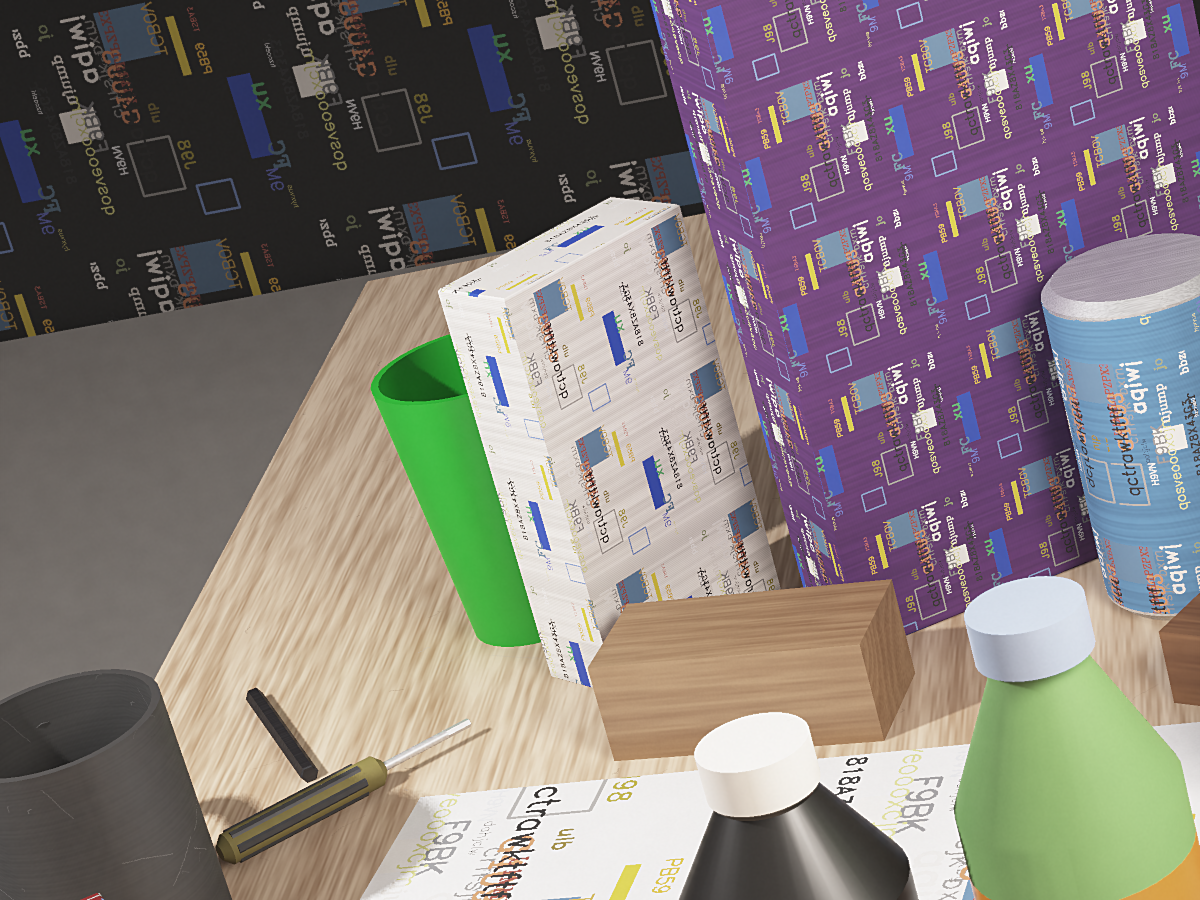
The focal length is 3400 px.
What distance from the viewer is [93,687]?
3.811 ft

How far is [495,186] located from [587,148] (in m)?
0.123

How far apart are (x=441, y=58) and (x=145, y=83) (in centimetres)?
36.4

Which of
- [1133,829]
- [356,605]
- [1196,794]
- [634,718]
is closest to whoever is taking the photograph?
[1133,829]

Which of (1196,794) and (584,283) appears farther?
(584,283)

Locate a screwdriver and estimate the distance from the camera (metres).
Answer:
(316,802), 1.207 metres

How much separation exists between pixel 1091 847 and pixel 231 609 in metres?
0.648

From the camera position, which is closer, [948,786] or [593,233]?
[948,786]

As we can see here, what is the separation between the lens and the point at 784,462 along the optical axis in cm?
123.3

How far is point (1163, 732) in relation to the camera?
1115mm

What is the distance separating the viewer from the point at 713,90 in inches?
45.37

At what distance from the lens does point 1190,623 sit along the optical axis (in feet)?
3.677

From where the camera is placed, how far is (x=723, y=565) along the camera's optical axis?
1270mm

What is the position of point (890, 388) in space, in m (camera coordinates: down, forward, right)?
(-0.022, 1.197, 0.102)

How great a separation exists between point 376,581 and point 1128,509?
0.359 meters

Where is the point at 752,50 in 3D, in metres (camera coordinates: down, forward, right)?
(-0.134, 1.144, 0.051)

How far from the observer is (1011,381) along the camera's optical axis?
121.2 centimetres

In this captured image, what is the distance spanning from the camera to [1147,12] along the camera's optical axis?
1189mm

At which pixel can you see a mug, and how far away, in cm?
(101, 798), 110.3 cm
